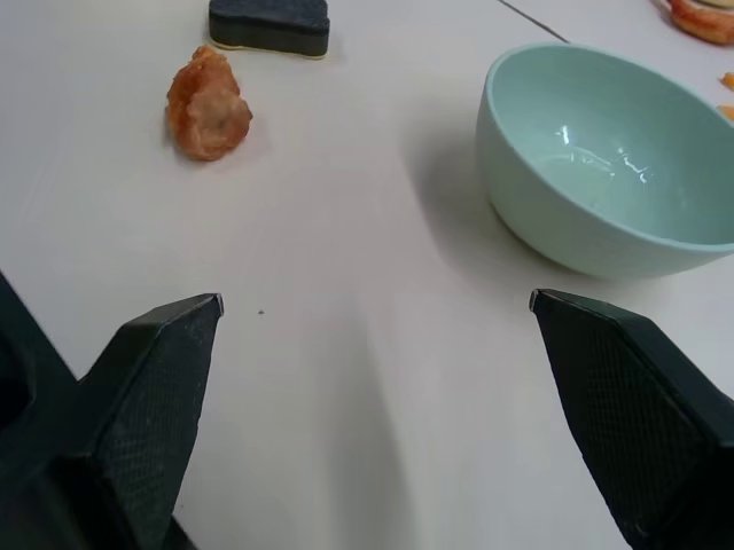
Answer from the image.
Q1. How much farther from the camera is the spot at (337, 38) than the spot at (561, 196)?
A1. 13.6 centimetres

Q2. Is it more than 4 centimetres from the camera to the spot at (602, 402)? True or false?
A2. true

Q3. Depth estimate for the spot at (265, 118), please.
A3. 24.5 centimetres

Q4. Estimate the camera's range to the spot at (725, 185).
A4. 22.3 centimetres

